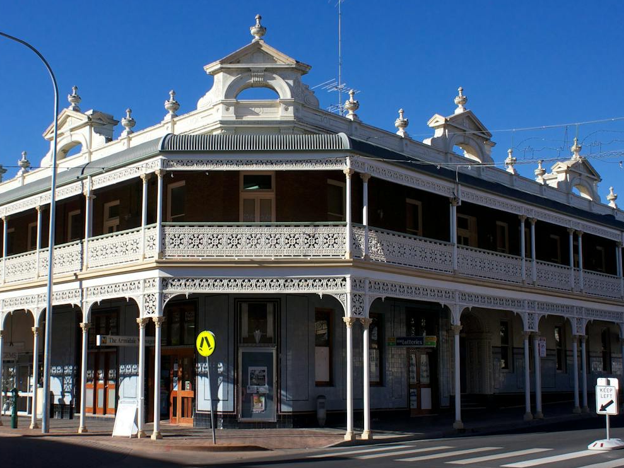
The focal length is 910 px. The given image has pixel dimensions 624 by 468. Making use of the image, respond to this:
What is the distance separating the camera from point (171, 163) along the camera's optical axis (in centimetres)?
2252

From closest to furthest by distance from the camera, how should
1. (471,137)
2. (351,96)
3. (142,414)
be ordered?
1. (142,414)
2. (351,96)
3. (471,137)

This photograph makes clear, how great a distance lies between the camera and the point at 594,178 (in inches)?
1600

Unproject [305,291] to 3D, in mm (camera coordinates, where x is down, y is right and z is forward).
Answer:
(1387, -160, 22410)

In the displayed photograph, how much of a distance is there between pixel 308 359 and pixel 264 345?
125 centimetres

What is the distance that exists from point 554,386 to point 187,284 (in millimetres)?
18537

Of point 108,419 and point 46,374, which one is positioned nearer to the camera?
point 46,374

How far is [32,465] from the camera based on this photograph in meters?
17.5

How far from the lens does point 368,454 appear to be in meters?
18.5

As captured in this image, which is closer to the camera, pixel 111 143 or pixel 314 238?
pixel 314 238

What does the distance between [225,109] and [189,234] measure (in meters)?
4.26

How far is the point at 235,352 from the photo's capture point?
967 inches

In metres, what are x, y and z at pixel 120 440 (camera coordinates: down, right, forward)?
(4.98, -4.63, 22.11)

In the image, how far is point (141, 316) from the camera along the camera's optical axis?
2243cm

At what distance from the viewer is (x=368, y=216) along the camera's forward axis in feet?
85.2

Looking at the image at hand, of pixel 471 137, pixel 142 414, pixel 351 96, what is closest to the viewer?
pixel 142 414

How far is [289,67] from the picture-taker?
82.6ft

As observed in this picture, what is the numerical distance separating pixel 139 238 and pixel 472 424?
10494mm

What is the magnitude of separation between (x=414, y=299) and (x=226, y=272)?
17.6ft

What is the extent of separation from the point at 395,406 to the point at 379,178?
7.42 meters

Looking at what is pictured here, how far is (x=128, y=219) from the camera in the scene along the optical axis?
2763cm

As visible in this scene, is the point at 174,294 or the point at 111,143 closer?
the point at 174,294

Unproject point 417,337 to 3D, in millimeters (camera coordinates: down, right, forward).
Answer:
(2806, 2882, 25316)
